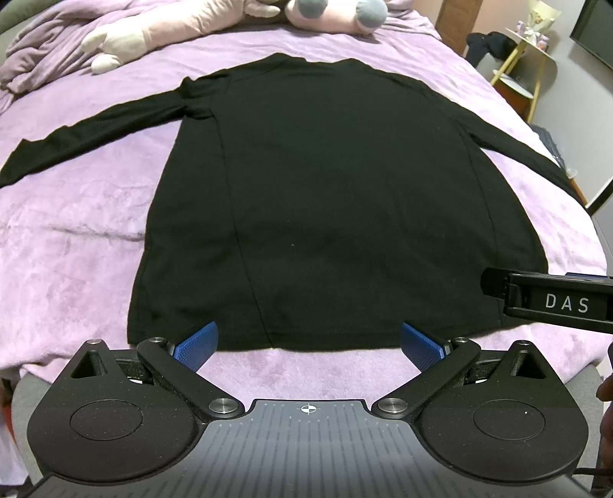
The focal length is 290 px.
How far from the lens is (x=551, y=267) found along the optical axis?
0.28m

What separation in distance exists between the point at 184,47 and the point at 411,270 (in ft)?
2.48

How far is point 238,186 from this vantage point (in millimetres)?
277

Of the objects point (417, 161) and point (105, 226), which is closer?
point (105, 226)

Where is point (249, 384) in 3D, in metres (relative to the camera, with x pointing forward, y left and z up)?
(0.195, 0.043, -0.096)

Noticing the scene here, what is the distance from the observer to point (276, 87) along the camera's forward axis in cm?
40.4

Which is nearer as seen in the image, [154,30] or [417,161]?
[417,161]

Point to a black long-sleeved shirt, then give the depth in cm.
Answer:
(326, 199), 27.7 cm

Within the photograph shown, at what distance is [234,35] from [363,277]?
0.77 meters

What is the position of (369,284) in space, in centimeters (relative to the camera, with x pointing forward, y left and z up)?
(24.1, -5.3, -2.6)

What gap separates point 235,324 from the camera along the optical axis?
21.3cm

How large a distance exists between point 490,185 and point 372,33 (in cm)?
73.2

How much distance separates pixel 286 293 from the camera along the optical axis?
8.99 inches

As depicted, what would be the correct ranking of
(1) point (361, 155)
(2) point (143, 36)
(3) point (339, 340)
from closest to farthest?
(3) point (339, 340) < (1) point (361, 155) < (2) point (143, 36)

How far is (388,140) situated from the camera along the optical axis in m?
0.34

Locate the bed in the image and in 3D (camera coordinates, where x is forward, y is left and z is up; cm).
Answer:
(77, 238), at (24.1, 25.3, 1.8)

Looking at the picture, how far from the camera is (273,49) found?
1.747ft

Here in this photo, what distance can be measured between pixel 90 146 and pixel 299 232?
346 millimetres

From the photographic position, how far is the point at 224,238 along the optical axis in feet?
0.81
